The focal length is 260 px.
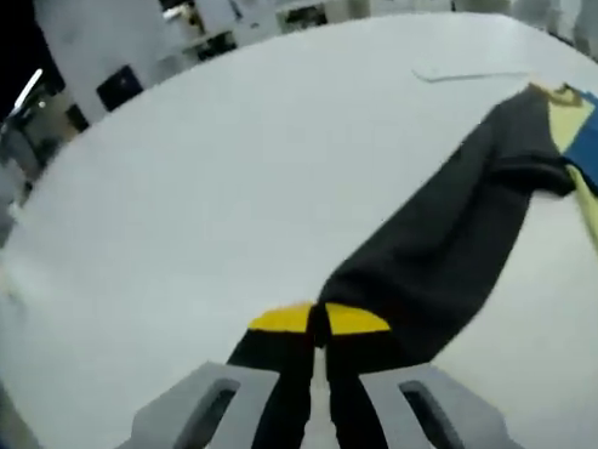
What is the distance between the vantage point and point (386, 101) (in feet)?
0.983

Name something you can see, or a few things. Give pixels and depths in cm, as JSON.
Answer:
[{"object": "table", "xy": [221, 178], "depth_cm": 29.1}, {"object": "dark sleeve", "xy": [451, 238], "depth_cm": 15.5}]

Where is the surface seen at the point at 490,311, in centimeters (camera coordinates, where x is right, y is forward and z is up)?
(12.4, 12.9, -6.2)

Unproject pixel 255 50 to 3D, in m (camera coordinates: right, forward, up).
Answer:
(-0.148, 0.670, 0.540)

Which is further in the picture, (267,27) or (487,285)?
(267,27)

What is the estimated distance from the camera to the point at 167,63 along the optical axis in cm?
200.8

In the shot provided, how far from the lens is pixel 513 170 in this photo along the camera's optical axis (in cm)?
17.2

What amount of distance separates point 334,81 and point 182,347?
0.413 meters

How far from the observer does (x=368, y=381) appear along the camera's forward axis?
5.9cm

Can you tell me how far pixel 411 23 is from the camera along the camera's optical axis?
1.759 feet

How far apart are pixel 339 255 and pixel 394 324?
0.073m

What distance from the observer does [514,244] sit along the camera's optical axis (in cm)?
14.6

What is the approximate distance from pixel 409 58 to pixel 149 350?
0.568 meters

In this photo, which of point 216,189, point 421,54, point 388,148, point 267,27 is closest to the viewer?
point 388,148

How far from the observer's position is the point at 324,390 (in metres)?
0.137

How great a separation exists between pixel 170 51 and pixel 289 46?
1.875m

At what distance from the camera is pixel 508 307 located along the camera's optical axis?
12.4 centimetres

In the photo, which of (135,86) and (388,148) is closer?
(388,148)
